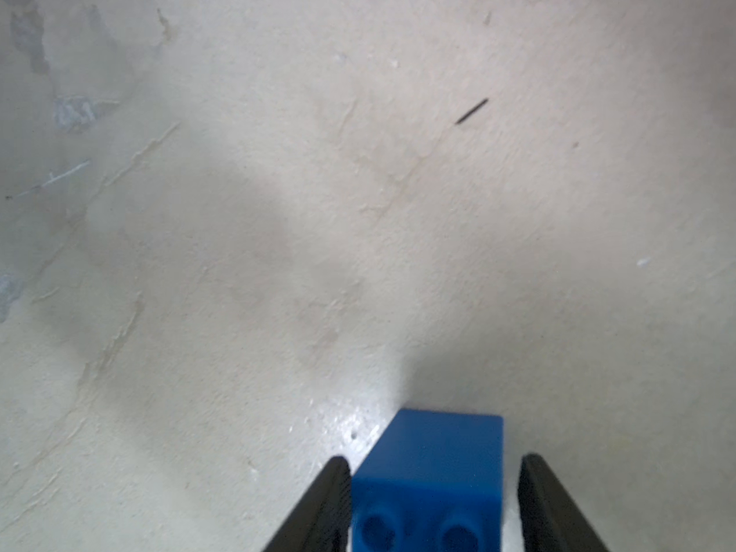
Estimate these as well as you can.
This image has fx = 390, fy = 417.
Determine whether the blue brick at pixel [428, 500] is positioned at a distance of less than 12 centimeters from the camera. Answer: yes
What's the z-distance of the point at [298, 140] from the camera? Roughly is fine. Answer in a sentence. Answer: Its depth is about 13 centimeters.
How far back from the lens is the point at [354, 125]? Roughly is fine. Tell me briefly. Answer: About 13 centimeters.
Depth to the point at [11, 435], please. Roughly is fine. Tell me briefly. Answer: 18 centimeters or so.
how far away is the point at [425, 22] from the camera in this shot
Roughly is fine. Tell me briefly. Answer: Estimated at 12 centimeters.
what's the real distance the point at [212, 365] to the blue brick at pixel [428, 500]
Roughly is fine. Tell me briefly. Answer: About 9 centimeters, straight-line.
